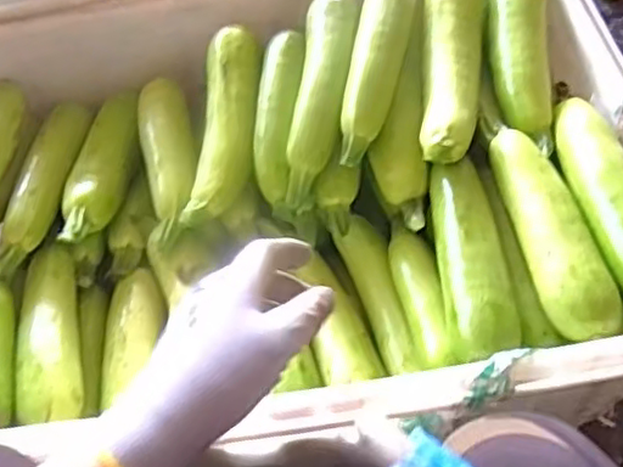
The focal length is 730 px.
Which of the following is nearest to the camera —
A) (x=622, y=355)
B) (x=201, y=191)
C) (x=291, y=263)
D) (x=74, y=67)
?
(x=291, y=263)

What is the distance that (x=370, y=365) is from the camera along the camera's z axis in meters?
0.680

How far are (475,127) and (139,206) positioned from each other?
0.364 meters

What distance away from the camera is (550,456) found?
1.364 ft

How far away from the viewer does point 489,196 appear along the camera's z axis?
0.670m

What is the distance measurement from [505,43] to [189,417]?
20.39 inches

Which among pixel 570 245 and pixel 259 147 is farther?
pixel 259 147

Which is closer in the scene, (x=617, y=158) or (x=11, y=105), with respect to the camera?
(x=617, y=158)

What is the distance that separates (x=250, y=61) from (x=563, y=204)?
0.353 m

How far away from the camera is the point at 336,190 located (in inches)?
28.17

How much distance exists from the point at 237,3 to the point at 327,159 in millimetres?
221

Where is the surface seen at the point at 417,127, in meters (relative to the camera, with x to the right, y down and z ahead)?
(0.102, -0.103, 0.702)

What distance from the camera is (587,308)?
1.897ft

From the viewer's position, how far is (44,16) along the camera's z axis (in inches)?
31.11

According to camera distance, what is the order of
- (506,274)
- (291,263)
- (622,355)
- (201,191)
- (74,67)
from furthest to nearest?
1. (74,67)
2. (201,191)
3. (506,274)
4. (622,355)
5. (291,263)

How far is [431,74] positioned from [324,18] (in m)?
0.131

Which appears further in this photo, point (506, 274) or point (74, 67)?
point (74, 67)

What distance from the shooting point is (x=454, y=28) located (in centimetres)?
72.4

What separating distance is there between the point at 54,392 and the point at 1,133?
0.292m

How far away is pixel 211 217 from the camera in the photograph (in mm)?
741

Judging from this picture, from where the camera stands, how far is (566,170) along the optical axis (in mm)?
658

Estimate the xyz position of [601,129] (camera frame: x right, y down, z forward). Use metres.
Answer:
(0.267, -0.097, 0.676)

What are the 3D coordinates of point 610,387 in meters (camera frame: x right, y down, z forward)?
(0.300, 0.153, 0.751)
